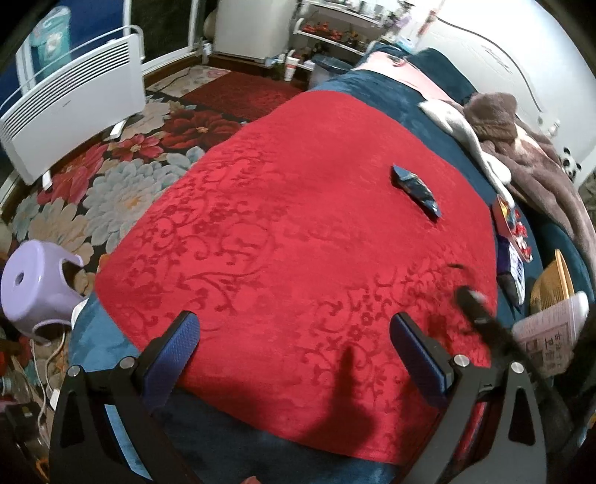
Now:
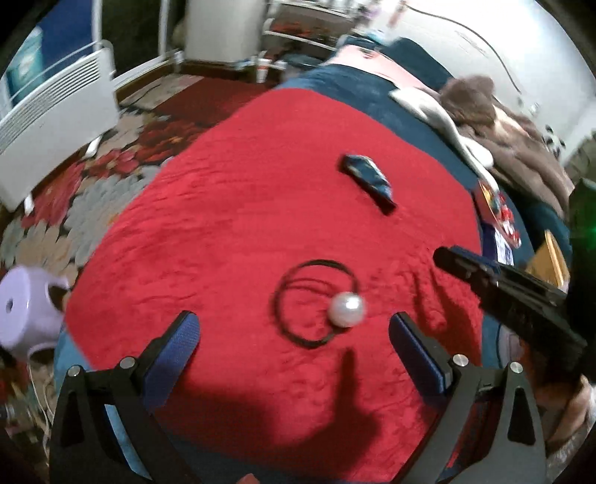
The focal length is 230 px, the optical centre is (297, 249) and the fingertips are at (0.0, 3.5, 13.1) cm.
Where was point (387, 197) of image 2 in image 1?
[433, 210]
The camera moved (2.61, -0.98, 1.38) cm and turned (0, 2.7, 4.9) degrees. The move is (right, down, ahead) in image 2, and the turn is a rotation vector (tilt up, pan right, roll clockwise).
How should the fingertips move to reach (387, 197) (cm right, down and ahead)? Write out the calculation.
Same point in image 1: (433, 210)
Lens distortion: too large to triangulate
Depth by eye ≈ 21.2 cm
Right of the camera ≈ 8.9 cm
Down from the camera ≈ -5.2 cm
From the fingertips = (right, down, depth) - fingertips = (8.9, -5.2, 21.2) - (0.0, 3.5, 13.1) = (8.9, -8.7, 8.1) cm
Between the fingers? no
